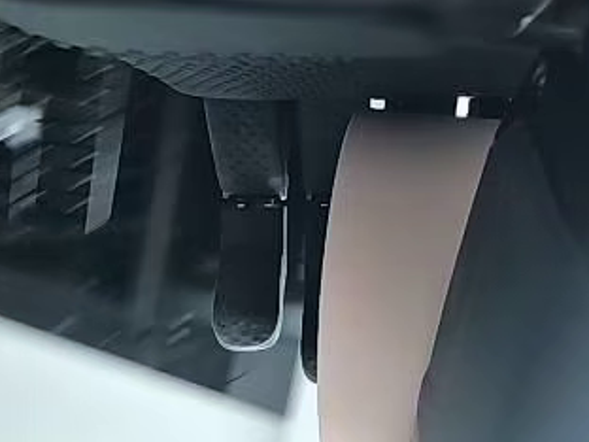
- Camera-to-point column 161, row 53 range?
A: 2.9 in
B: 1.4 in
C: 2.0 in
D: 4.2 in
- A
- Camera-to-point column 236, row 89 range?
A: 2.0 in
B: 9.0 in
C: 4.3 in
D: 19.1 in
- C
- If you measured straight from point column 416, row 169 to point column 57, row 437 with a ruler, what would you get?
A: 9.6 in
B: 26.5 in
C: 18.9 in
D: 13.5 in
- D
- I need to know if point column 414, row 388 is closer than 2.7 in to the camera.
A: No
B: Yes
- A
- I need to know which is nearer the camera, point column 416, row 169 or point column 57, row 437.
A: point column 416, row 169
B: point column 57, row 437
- A
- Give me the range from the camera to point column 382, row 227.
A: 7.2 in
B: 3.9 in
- B
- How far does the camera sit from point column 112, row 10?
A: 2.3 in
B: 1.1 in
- A
